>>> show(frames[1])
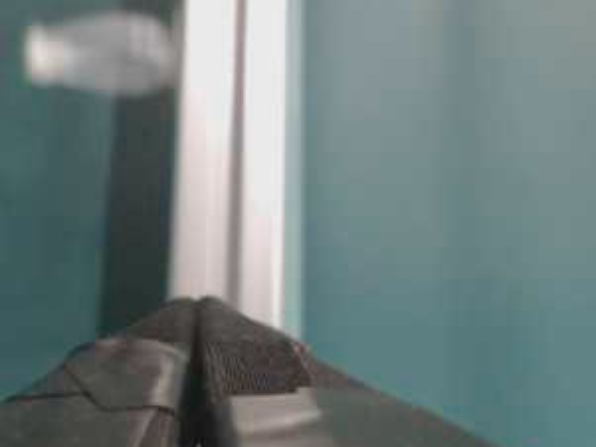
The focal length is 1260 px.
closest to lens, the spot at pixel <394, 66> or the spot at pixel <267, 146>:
the spot at pixel <267, 146>
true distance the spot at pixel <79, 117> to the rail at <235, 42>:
0.065 m
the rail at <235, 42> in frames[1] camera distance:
0.396 m
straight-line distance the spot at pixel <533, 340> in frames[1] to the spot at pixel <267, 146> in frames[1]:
0.108 m
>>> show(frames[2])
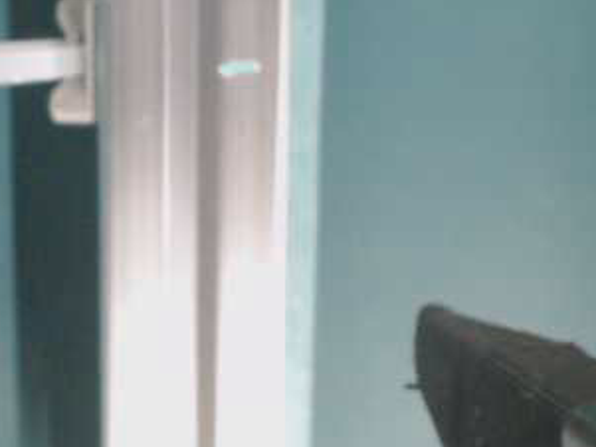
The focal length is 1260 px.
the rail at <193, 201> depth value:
0.211 m
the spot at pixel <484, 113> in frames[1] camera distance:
0.442 m
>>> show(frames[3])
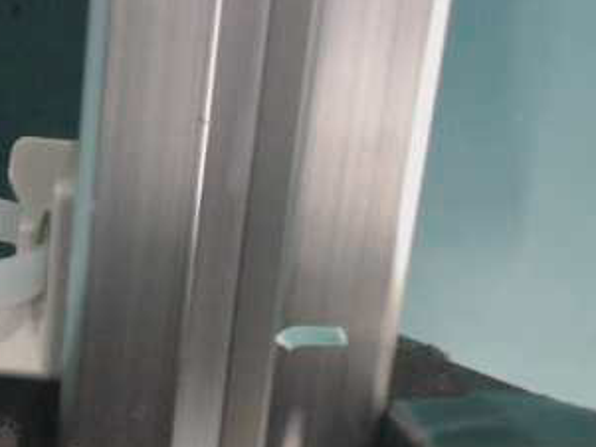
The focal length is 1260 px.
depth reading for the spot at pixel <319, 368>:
0.112 m
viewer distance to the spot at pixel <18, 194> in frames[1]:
0.412 m
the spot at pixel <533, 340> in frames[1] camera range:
0.411 m
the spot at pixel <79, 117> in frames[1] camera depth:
0.425 m
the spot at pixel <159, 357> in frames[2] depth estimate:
0.217 m
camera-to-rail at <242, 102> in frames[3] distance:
0.107 m
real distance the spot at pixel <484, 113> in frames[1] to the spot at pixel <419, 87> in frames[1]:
0.024 m
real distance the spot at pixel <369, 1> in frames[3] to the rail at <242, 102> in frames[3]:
0.013 m
